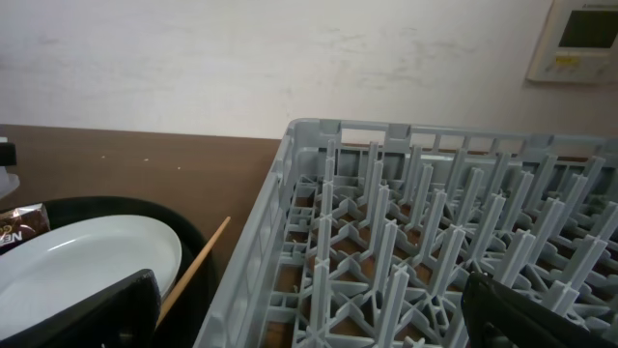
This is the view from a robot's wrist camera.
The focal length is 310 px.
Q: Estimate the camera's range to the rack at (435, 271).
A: About 11.0 inches.
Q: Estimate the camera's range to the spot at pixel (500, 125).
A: About 22.9 inches.
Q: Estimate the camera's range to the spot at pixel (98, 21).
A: About 21.7 inches.
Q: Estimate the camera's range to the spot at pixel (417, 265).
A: About 12.8 inches.
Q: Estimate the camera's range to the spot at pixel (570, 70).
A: About 20.5 inches.
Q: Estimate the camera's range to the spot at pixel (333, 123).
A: About 17.3 inches.
